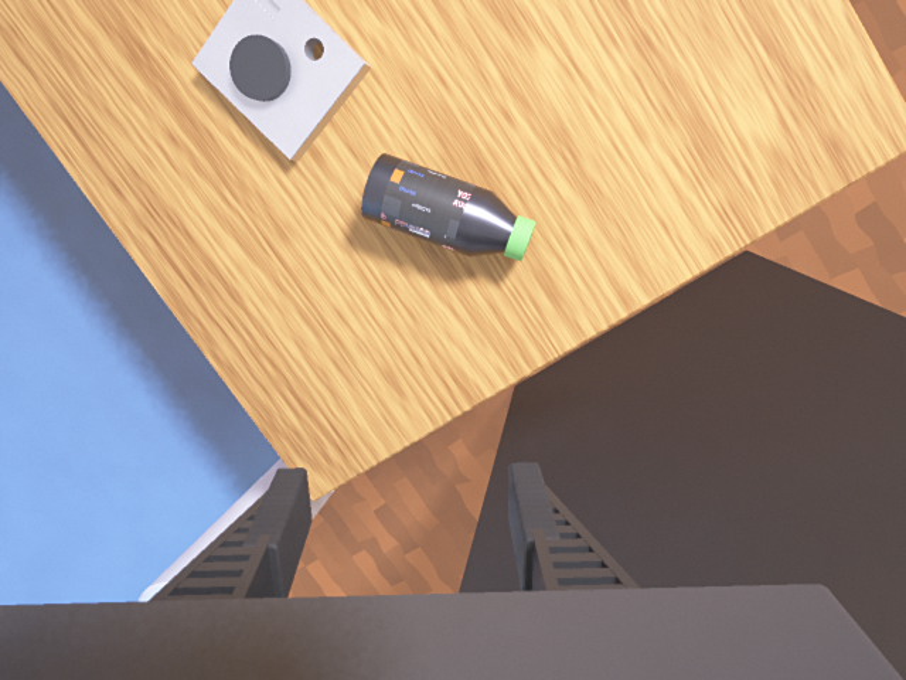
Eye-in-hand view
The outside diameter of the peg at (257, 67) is 1.7 in.
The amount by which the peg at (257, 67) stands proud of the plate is 0.3 in.
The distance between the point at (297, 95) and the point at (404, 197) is 4.6 in.
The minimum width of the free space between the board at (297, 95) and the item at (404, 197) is 2.1 in.
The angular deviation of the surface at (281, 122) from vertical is 90°.
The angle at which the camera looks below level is 72°.
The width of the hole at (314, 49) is 0.6 in.
